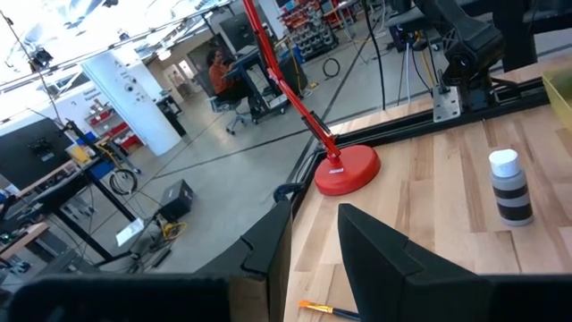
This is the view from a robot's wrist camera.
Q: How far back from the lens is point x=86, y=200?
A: approximately 450.0 cm
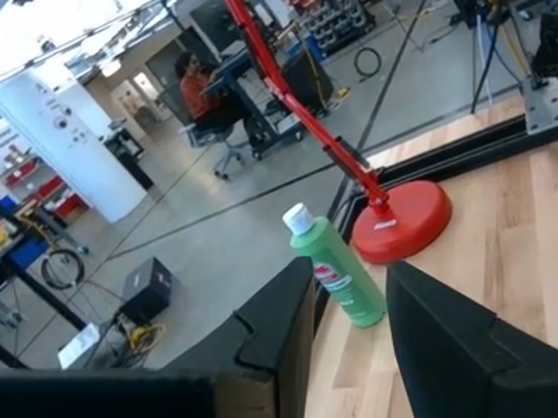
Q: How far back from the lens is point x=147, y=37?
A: approximately 552.4 cm
